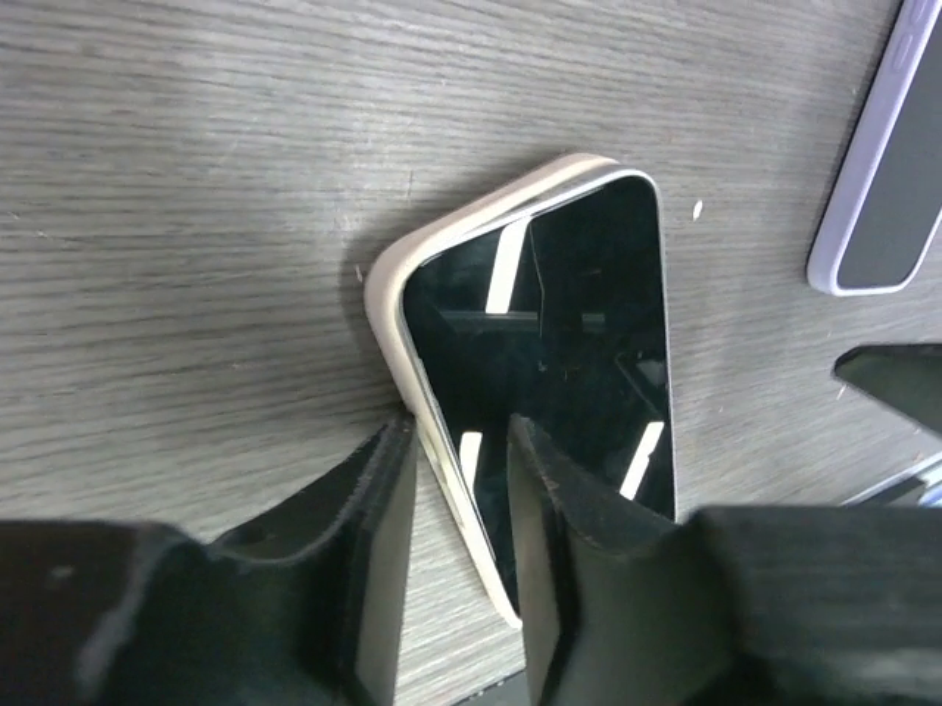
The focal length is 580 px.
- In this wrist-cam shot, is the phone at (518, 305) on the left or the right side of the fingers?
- right
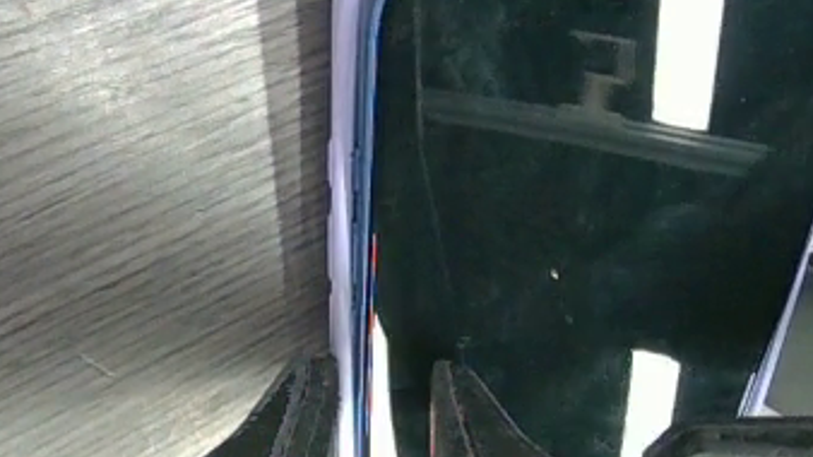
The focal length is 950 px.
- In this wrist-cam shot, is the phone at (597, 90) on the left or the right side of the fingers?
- right
